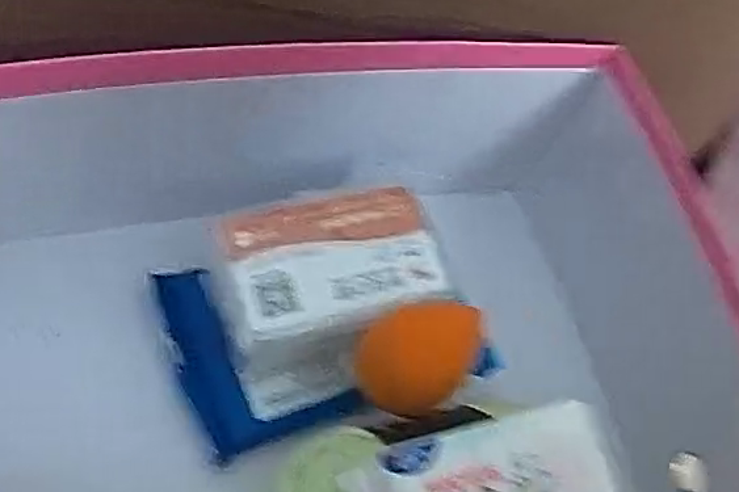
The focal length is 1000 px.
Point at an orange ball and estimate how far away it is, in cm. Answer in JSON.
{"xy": [418, 356], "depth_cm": 34.9}
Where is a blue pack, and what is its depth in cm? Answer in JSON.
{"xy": [205, 369], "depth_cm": 37.1}
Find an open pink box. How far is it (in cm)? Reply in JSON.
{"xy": [617, 251], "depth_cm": 41.5}
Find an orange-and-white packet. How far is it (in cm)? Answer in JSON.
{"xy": [323, 270], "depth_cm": 36.5}
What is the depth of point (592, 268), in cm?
43.5
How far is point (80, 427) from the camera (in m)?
0.363
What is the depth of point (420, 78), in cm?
37.5
